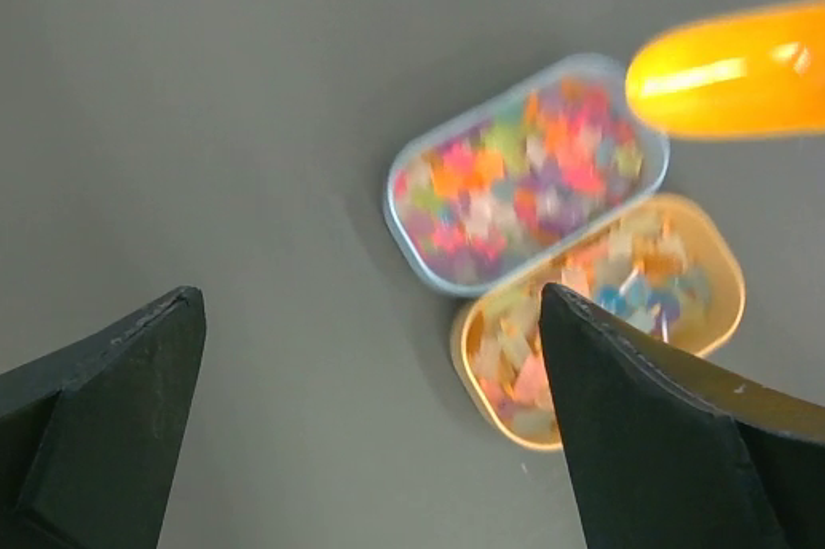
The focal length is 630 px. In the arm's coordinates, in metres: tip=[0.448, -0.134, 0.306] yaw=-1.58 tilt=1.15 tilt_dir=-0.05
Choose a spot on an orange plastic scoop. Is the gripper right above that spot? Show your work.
Orange plastic scoop: pixel (781, 69)
Going straight down, the gripper lands at: (343, 361)
Gap right in the image ≈ 0.207 m
Gap up in the image ≈ 0.130 m
Image right, in the arm's axes = (cos(yaw), sin(yaw)) = (cos(-1.58), sin(-1.58)) = (-0.009, -1.000)
Image up, in the arm's axes = (-sin(yaw), cos(yaw)) = (1.000, -0.009)
Move = gap right × image right + gap up × image up = 0.207 × (-0.009, -1.000) + 0.130 × (1.000, -0.009) = (0.128, -0.208) m
Target = tip + move = (0.448, -0.134) + (0.128, -0.208) = (0.576, -0.342) m
Length of the move = √(0.128² + (-0.208)²) = 0.244 m
Lined up (within 0.02 m)? 0.244 ≥ 0.02, so no
